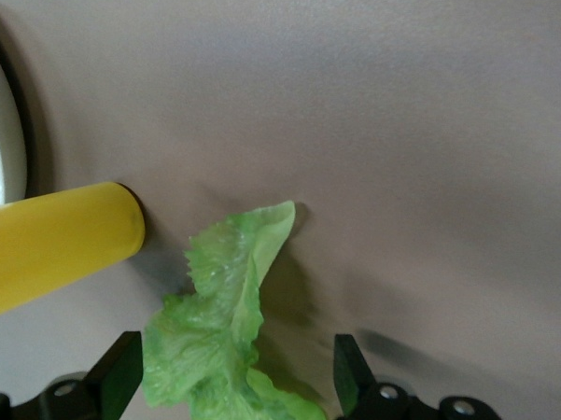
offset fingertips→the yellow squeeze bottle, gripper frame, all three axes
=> 94 mm to the left; 45 mm up; 3 mm forward
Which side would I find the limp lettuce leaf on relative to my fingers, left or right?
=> left
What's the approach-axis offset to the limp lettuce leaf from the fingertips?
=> 15 mm
